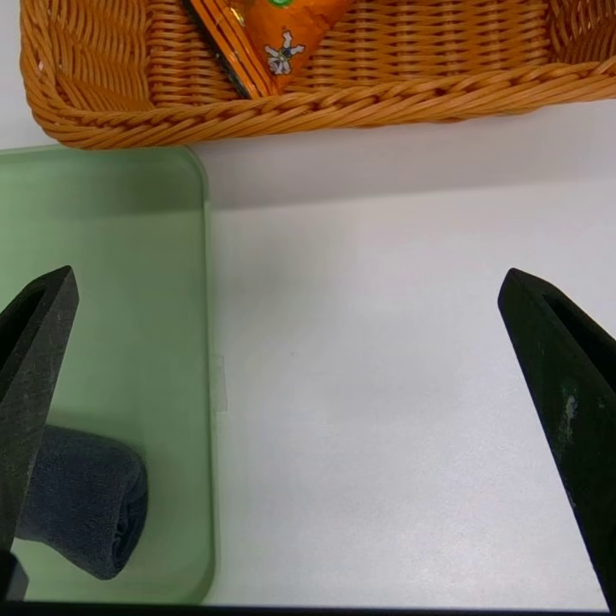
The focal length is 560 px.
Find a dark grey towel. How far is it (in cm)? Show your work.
Position in the image: (83, 514)
Edges: (70, 560), (105, 438)
Apparent size = √((105 - 70)² + (560 - 438)²) = 127 px
Real size ≈ 5.9 cm
Depth = focal length · real size / apparent size = 560 · 5.9 / 127 = 26.0 cm
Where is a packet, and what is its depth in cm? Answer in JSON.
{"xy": [265, 32], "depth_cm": 28.4}
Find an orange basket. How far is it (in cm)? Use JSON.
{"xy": [422, 61], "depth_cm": 30.8}
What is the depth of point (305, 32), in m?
0.281
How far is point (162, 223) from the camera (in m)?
0.327
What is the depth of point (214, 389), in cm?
31.0
